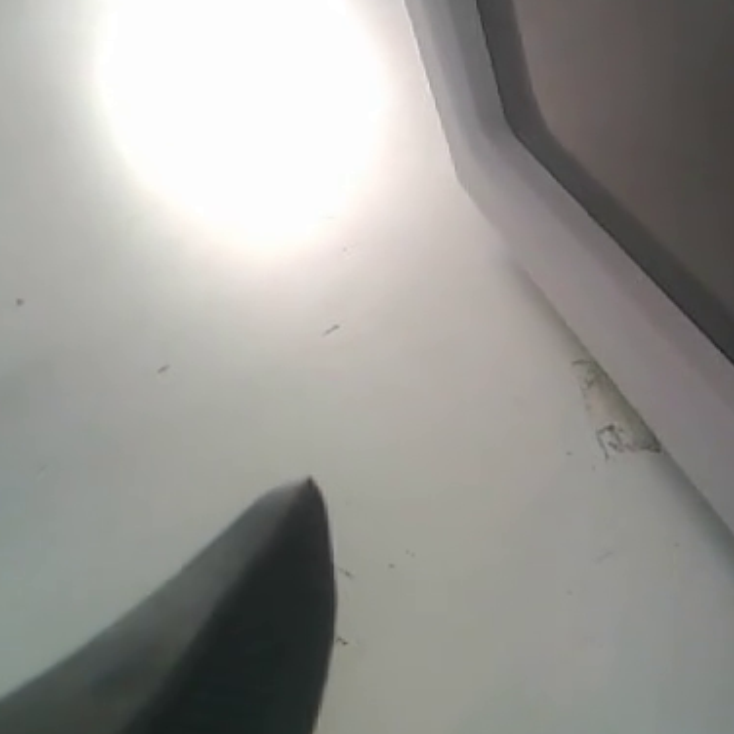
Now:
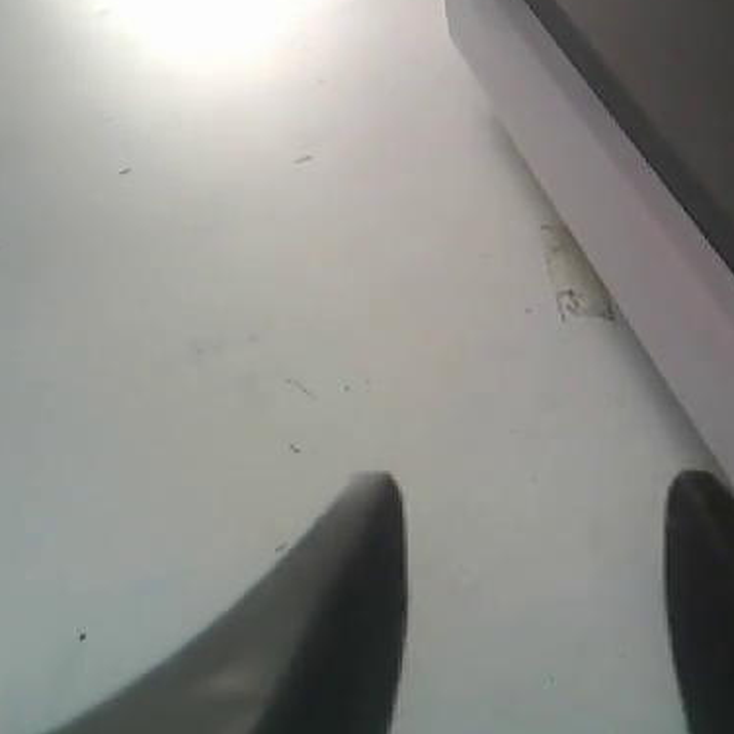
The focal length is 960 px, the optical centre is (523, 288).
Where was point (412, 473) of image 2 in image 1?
[445, 656]
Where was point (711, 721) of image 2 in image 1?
on the gripper
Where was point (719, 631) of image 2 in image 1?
on the gripper
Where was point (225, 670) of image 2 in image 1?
on the gripper
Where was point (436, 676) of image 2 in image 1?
out of view
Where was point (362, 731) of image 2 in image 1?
on the gripper
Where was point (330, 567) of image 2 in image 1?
on the gripper
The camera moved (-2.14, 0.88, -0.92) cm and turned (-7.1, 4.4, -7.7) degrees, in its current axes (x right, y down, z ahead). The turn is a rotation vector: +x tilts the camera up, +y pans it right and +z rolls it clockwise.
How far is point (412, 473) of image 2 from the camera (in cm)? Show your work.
In image 1: (445, 656)
Lens distortion: small
With the camera's turn undone = (445, 656) rotated by (7.1, -4.4, 7.7) degrees = (335, 511)
Parallax in x = 335 - 412 = -77 px
Pixels from centre = 335 - 523 = -188 px
Depth = (focal length * move right - pixels from centre * move ahead) / parallax = (960 * (-2.14) - (-188) * (-0.92)) / (-77) = (-2054.4 - 172.96) / (-77) = -2227.36 / (-77) = 28.9 cm
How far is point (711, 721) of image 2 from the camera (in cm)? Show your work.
In image 1: it moves with the camera, so can't triangulate
Estimated depth ≈ 9.9 cm
